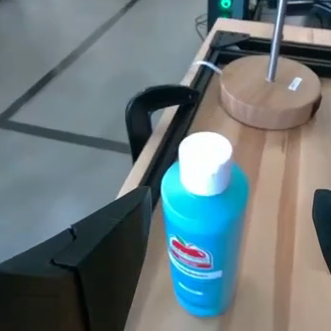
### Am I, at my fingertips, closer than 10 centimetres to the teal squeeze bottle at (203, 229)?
yes

